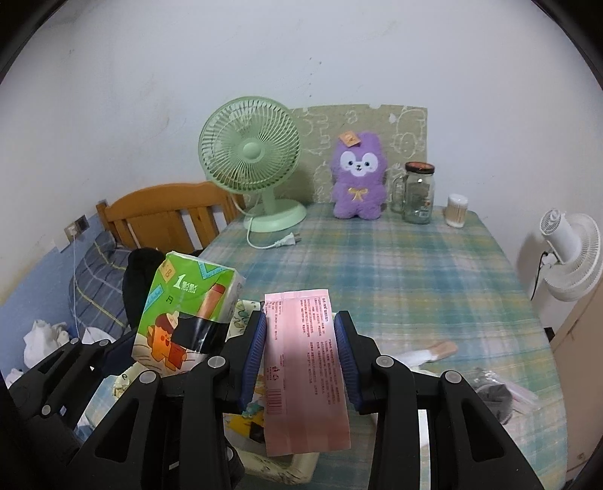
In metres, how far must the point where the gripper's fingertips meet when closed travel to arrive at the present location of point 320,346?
0.020

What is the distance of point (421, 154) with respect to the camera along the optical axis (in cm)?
51.2

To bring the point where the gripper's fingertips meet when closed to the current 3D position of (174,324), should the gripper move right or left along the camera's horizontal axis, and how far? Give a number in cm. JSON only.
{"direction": "left", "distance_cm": 6.8}

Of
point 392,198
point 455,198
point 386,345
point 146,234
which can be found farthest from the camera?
point 146,234

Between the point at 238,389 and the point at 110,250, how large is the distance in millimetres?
1284

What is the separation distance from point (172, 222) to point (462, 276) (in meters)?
0.975

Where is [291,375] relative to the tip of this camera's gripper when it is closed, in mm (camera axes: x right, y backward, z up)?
(-5, 25, -20)

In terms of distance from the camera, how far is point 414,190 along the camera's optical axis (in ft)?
1.540

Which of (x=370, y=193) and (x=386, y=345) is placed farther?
(x=370, y=193)

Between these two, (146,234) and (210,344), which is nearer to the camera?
(210,344)

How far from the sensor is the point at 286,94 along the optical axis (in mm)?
506

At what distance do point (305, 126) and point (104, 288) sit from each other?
3.257 feet

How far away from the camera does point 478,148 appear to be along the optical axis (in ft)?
1.441

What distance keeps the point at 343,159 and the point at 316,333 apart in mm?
500

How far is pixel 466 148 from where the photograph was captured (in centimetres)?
45.5

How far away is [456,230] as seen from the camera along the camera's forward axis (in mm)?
469

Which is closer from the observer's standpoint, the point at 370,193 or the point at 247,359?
the point at 247,359

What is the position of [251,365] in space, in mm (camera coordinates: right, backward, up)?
(-19, -83, -41)

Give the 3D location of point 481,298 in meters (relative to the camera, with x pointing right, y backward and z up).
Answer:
(0.303, -0.296, -0.065)

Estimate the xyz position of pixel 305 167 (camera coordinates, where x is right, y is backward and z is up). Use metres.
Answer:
(0.017, -0.624, 0.262)

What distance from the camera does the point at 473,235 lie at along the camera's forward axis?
443 millimetres

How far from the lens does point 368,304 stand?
33.9 cm

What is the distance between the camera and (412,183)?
464mm

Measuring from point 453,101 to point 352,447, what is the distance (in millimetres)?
724

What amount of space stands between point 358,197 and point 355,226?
2.75 inches

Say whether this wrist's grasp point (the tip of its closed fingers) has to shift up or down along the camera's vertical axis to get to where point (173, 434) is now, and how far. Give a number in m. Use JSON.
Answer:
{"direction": "down", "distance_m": 0.027}

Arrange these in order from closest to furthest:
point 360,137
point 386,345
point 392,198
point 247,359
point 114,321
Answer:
point 247,359 < point 386,345 < point 360,137 < point 392,198 < point 114,321
